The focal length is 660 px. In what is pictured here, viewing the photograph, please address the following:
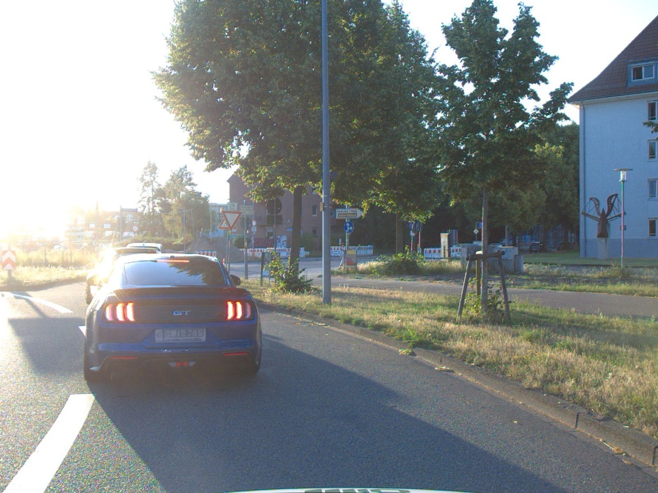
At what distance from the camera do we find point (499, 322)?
11482mm

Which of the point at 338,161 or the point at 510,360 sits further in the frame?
the point at 338,161

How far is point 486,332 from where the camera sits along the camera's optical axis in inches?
400

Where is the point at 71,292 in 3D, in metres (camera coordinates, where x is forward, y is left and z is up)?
(21.83, 8.48, -1.44)

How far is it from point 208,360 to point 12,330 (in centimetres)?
642

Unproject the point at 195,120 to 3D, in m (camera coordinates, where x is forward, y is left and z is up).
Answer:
(19.05, 3.86, 3.44)

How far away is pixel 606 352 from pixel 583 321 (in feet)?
10.0

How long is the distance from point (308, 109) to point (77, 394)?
14672mm

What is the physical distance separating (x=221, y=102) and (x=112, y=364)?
13.8 m

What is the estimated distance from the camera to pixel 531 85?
1265 cm

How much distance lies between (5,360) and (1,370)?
651 millimetres

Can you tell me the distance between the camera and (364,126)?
20154mm

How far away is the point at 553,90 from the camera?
37.2 feet

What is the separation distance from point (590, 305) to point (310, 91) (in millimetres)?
8688

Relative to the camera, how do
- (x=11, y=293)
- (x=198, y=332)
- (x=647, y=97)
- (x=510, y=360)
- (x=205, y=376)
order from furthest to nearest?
1. (x=647, y=97)
2. (x=11, y=293)
3. (x=510, y=360)
4. (x=205, y=376)
5. (x=198, y=332)

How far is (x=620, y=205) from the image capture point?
163 ft

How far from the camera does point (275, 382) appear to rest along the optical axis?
673 centimetres

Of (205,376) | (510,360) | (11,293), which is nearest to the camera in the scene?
(205,376)

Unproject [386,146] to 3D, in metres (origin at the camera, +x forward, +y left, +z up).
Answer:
(18.67, -1.62, 2.70)

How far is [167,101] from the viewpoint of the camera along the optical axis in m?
18.6

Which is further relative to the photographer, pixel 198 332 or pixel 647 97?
pixel 647 97

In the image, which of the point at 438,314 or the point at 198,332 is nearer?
the point at 198,332

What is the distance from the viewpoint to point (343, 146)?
18.9 metres
